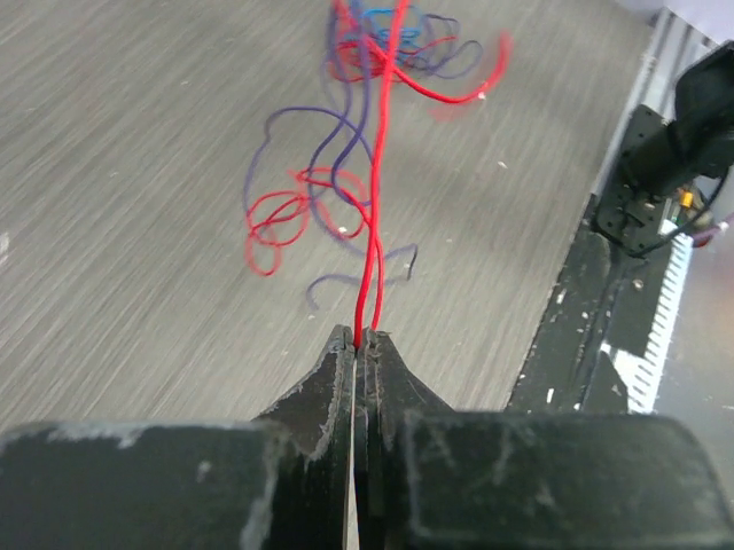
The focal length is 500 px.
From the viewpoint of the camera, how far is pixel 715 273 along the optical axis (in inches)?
20.61

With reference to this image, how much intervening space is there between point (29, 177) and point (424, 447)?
1.364 feet

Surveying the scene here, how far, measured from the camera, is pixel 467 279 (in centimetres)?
43.4

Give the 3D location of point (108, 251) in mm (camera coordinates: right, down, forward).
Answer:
(-186, -17, 356)

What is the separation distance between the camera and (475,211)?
462mm

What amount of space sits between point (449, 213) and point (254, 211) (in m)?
0.174

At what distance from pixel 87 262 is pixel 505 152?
0.386m

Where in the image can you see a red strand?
(375, 183)

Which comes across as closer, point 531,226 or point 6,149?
point 6,149

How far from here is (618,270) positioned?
485mm

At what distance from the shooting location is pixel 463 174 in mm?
473

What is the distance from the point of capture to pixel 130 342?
33.9 cm

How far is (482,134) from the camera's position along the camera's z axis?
1.633 feet

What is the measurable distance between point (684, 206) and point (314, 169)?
406mm

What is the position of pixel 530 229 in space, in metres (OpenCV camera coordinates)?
(0.157, -0.043, 0.474)

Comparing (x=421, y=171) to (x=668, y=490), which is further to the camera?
(x=421, y=171)

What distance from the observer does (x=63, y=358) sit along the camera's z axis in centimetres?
32.4

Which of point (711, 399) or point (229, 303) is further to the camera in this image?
point (711, 399)
